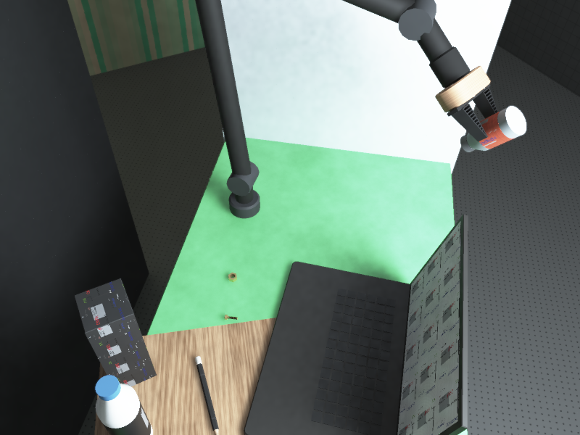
Query: What distance is the bottle near (120, 408) from the camera at?
Result: 697mm
Query: checking depth order, the box near (114, 333) or the laptop near (369, 351) nearer the camera?
Result: The box
Query: Give me the range from the camera to pixel (462, 119).
Result: 805mm
Query: Camera-to-pixel (135, 381) range?
Result: 863mm
